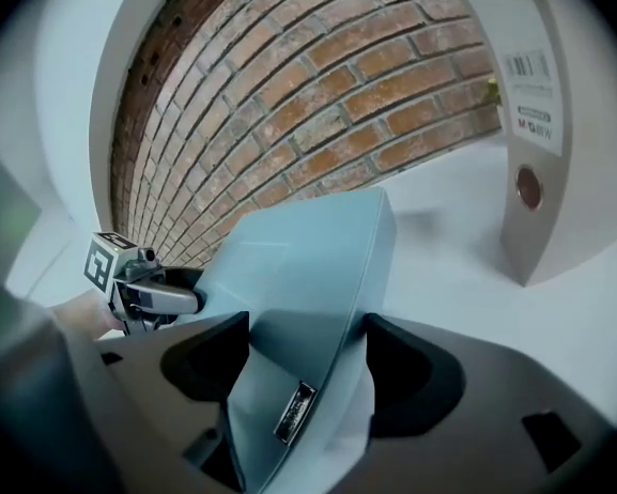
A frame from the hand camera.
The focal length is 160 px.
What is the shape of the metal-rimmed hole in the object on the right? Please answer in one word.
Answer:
Round
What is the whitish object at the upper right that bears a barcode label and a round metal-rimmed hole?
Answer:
It appears to be a binder or file holder.
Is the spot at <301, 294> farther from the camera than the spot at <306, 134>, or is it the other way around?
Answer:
The spot at <306, 134>.
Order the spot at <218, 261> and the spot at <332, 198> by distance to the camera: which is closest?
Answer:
The spot at <332, 198>.
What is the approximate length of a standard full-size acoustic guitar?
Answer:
A standard full-size acoustic guitar is approximately one metre long.
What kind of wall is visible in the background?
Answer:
The background shows a brick wall.
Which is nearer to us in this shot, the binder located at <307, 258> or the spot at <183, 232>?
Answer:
The binder located at <307, 258>.
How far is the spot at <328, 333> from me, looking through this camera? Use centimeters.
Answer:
7.5 centimetres.
